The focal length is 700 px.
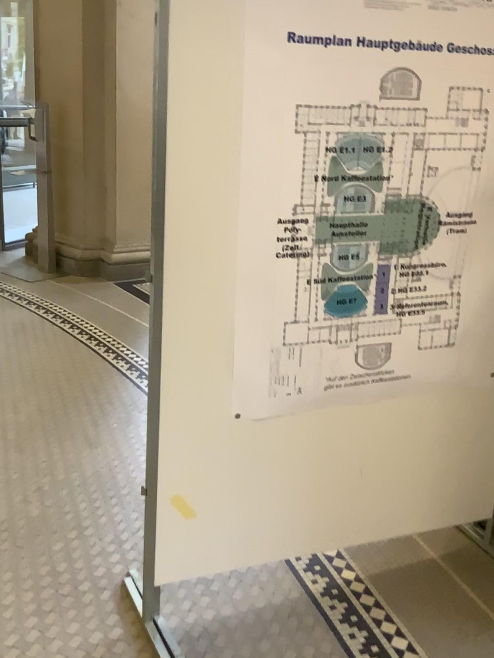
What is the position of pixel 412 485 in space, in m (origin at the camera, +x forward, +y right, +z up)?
(2.29, 0.54, -0.51)

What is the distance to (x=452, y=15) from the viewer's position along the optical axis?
70.6 inches

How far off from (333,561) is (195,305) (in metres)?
1.11

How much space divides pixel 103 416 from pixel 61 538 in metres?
0.97

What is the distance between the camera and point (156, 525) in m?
1.97

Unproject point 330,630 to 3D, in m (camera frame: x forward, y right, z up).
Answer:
(2.09, 0.25, -0.89)

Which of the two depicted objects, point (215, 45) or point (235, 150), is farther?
point (235, 150)

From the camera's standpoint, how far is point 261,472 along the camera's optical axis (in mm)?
2049

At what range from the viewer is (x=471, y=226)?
2.03 meters

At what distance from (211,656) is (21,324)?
9.84 ft

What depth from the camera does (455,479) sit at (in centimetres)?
235

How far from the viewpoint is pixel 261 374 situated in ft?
6.33

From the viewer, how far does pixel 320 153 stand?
5.86 ft

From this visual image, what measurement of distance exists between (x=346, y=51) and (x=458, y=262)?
0.71 m

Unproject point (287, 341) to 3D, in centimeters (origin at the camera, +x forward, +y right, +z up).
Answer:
(192, 11, -3)

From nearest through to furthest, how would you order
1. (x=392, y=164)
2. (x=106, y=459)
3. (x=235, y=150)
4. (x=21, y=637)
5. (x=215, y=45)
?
(x=215, y=45) → (x=235, y=150) → (x=392, y=164) → (x=21, y=637) → (x=106, y=459)

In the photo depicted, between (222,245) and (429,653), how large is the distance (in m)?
1.30

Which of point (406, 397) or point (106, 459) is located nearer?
point (406, 397)

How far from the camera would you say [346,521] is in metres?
2.24

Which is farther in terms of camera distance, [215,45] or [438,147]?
[438,147]

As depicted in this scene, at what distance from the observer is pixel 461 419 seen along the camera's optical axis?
2.27m

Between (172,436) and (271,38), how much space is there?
105cm

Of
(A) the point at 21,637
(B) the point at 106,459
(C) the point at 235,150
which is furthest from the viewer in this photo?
(B) the point at 106,459
